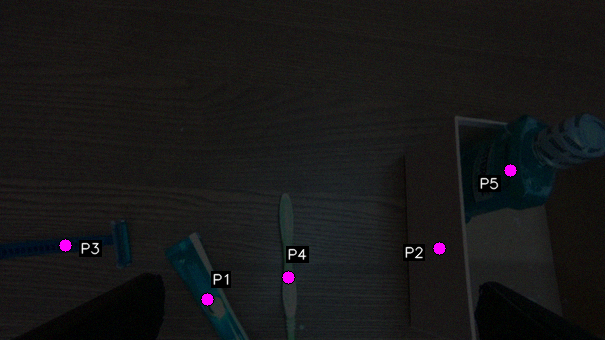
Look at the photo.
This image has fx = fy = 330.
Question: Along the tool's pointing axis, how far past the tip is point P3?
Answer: ~16.2 centimetres.

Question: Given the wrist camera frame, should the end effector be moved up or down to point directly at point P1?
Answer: Down.

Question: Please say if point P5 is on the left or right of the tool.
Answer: Right.

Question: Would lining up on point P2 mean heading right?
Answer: Yes.

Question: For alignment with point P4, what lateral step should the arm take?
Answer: Left: 2.8 centimetres.

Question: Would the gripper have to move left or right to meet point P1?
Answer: Left.

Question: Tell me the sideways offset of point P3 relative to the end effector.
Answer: Left: 22.6 centimetres.

